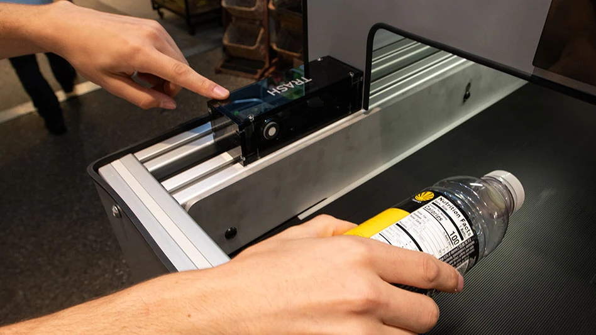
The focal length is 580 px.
Q: Guess how far the bottle label seen at x=426, y=229 is from the lens.
A: It's about 42.9 cm away.
Q: If you measured straight from the black machine body seen at x=286, y=107 to the bottle label seen at x=426, y=229 with a ruler, what would you get?
A: I'd say 21.0 cm.
Q: Work out whether the black machine body or the plastic water bottle is the more distant one.
A: Farther: the black machine body
Q: From the camera, how far is the metal frame seen at x=294, y=166?
A: 60.2 cm, roughly.
